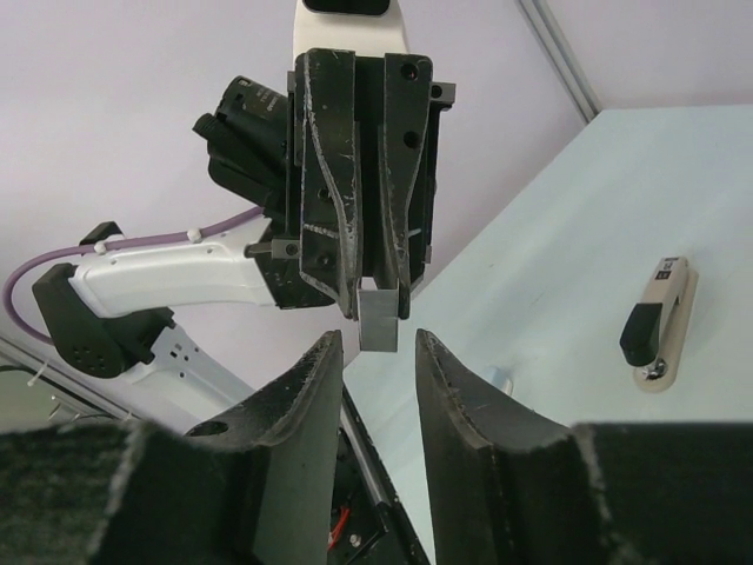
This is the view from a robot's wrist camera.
In this image, how far are the gripper's fingertips from the stapler (inches)? Leave out the unit. 15.6
How far is the fingertip position from the staples (inches)? Leave out the unit. 0.4
